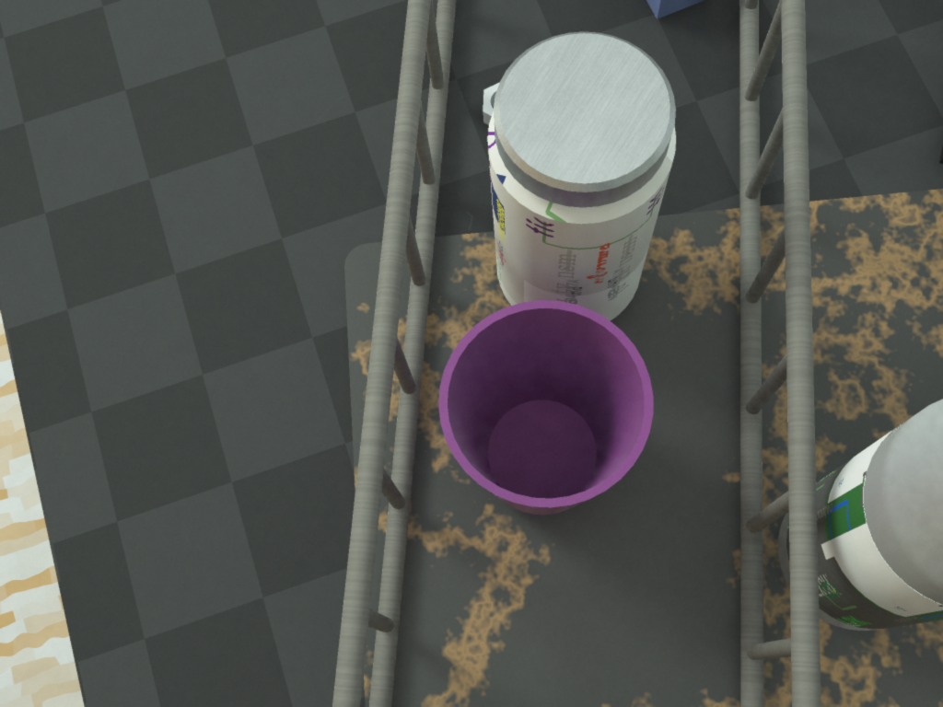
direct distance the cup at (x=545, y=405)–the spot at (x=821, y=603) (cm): 13.2
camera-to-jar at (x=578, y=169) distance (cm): 32.6
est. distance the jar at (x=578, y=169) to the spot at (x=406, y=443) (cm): 15.5
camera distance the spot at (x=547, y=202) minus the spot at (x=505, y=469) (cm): -9.3
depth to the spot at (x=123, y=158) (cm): 49.4
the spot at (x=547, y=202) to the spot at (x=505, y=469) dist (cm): 13.4
